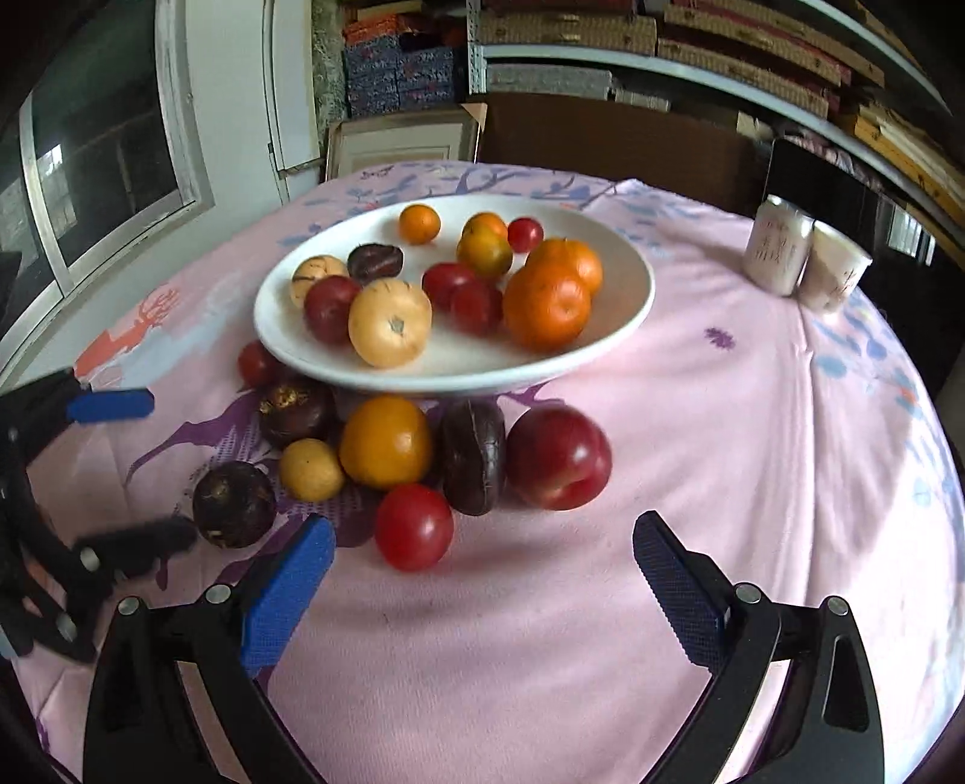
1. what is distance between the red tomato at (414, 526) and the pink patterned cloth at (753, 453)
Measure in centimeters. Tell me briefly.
I get 16.8 cm.
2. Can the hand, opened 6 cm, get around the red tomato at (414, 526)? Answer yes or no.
Yes.
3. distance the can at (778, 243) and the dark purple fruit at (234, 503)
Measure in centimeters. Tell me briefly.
I'd say 43.3 cm.
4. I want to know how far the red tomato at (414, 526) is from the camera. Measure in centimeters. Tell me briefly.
It's 11.5 cm away.
